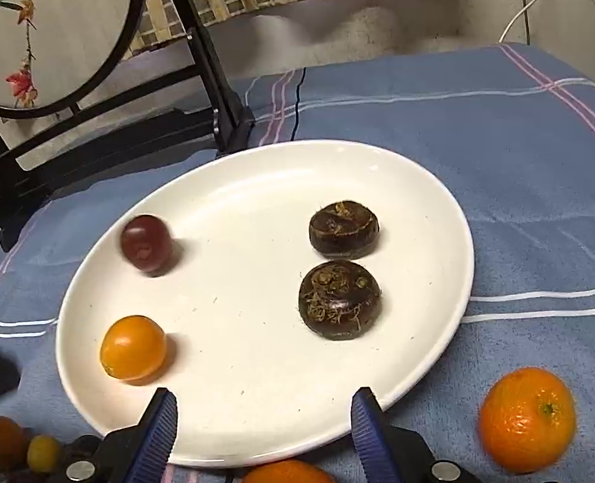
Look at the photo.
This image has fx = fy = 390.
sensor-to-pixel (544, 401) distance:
12 cm.
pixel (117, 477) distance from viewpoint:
6 cm.
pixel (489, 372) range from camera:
16 cm.
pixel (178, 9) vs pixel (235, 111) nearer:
Pixel (178, 9).
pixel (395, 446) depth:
8 cm.
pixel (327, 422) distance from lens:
14 cm.
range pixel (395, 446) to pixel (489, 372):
11 cm.
